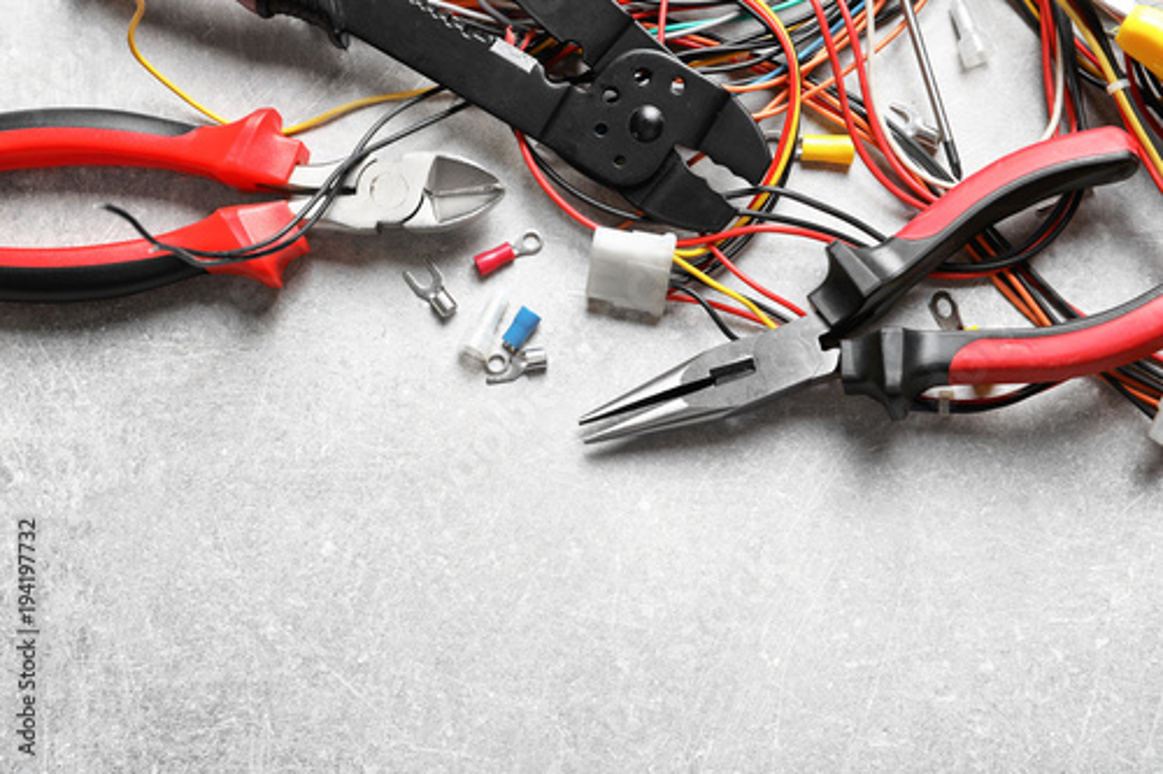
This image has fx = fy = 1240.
distance from camera to the needle nose pliers at (885, 287)?
1. 23.1 cm
2. 33.3 cm
2. 33.3 cm
How far into the scene is the white terminal block at (631, 270), counting from the camera?
1. 18.5 cm
2. 9.7 cm
3. 5.1 cm
4. 35.2 cm
4. 35.2 cm
distance from the needle nose pliers at (885, 287) to the white terminal block at (631, 270)?
1. 1.8 cm
2. 7.0 cm
3. 3.6 cm
2. 7.0 cm
What's the range from the camera to point (457, 135)?
1. 19.2 cm
2. 73.9 cm
3. 37.7 cm
4. 144.9 cm
3. 37.7 cm
what's the real distance the red wire terminal at (508, 252) to point (457, 135)
1. 19.1 cm
2. 11.4 cm
3. 6.8 cm
4. 4.1 cm
4. 4.1 cm
